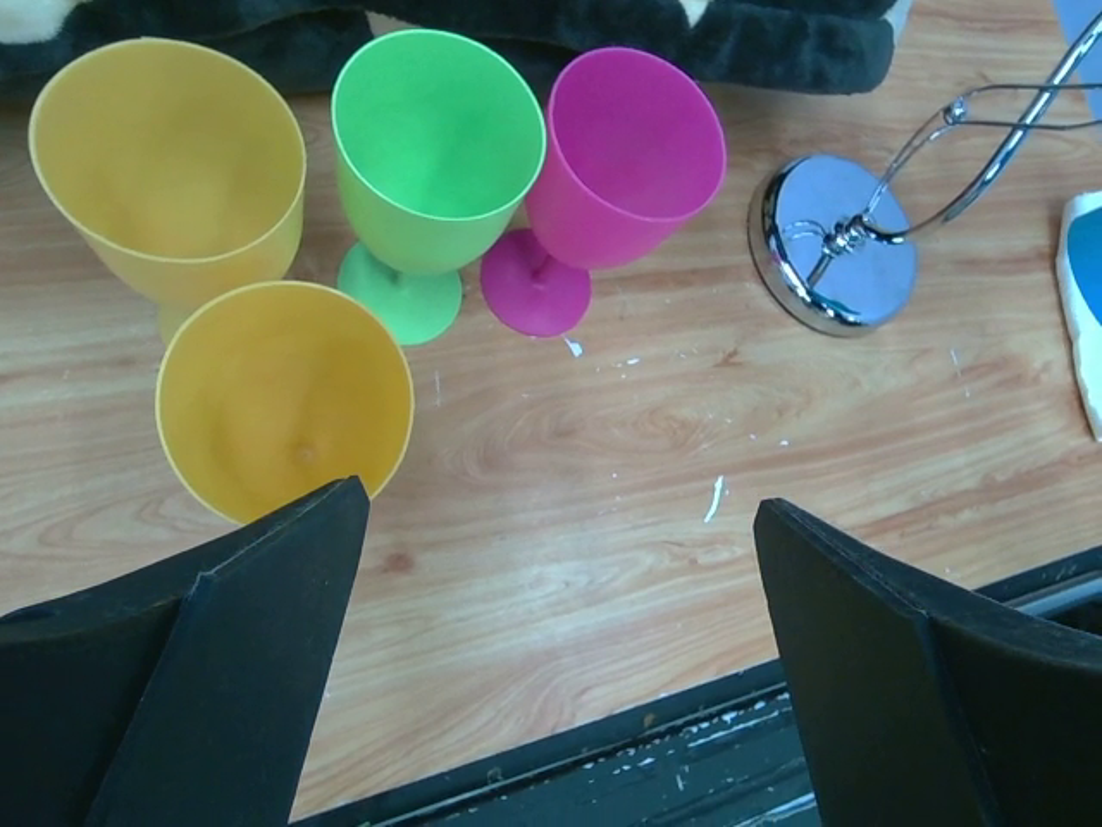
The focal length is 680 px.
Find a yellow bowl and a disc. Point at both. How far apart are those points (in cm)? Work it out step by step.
Yellow bowl: at (284, 386), depth ≈ 29.1 cm
Disc: at (817, 190), depth ≈ 51.1 cm
Difference in the image plane ≈ 35.4 cm
Depth difference = 51.1 - 29.1 = 22.0 cm
Straight-line distance = √(difference in the image plane² + depth difference²) = √(35.4² + 22.0²) = 41.7 cm
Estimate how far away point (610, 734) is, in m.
0.398
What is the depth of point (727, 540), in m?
0.448
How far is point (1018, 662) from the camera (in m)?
0.063
